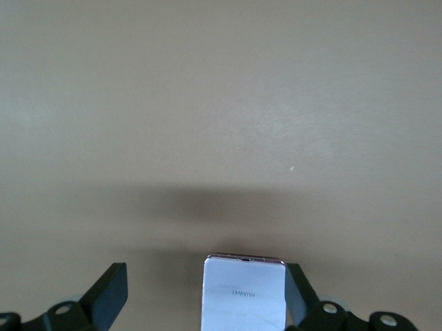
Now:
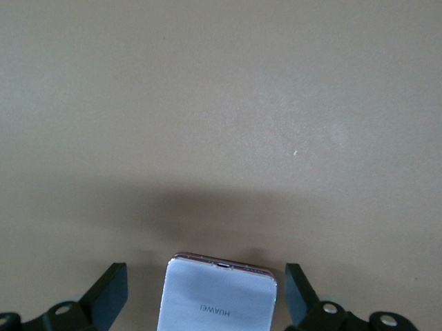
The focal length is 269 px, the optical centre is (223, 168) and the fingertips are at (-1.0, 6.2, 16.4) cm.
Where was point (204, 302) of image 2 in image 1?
[235, 288]
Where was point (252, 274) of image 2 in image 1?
[268, 264]
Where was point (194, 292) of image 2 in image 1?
[226, 282]
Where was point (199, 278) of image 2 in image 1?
[229, 271]
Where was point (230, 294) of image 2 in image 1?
[253, 281]
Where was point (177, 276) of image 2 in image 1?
[213, 271]
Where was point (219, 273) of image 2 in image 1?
[244, 265]
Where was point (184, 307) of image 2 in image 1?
[220, 293]
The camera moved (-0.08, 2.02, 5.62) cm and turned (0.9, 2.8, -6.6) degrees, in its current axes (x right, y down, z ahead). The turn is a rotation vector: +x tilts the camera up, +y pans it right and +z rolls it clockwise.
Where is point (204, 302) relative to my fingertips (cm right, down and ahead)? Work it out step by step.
In image 1: (235, 288)
Lens distortion: small
Corrected for the turn = (235, 288) rotated by (-0.9, -2.8, 6.6) degrees = (208, 293)
Disparity in y = 293 - 302 = -9 px, too small to triangulate
Estimated depth: about 17.3 cm
Right of the camera = (x - centre x) * depth / focal length = (204 - 223) * 17.3 / 269 = -1.2 cm
Down from the camera = (y - centre y) * depth / focal length = (302 - 168) * 17.3 / 269 = 8.6 cm
Offset = (right, down, depth) - fingertips = (-1.2, 8.6, 17.3) - (-1.0, 6.2, 16.4) = (-0.2, 2.4, 0.9) cm
Is that point where the fingertips would close? no
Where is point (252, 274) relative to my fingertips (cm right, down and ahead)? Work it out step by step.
In image 1: (268, 264)
Lens distortion: small
Corrected for the turn = (268, 264) rotated by (-0.9, -2.8, 6.6) degrees = (243, 272)
Disparity in x = 243 - 252 = -9 px, too small to triangulate
Estimated depth: about 17.2 cm
Right of the camera = (x - centre x) * depth / focal length = (252 - 223) * 17.2 / 269 = 1.9 cm
Down from the camera = (y - centre y) * depth / focal length = (274 - 168) * 17.2 / 269 = 6.8 cm
Offset = (right, down, depth) - fingertips = (1.9, 6.8, 17.2) - (-1.0, 6.2, 16.4) = (2.9, 0.6, 0.8) cm
Is that point where the fingertips would close? maybe
